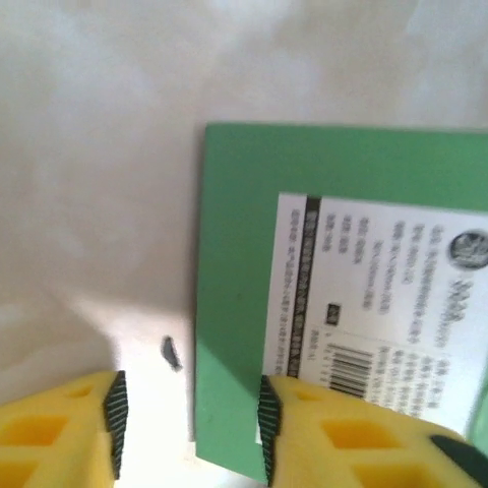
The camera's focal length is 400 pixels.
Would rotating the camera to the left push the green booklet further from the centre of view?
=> yes
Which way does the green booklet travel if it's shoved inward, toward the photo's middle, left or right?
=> left
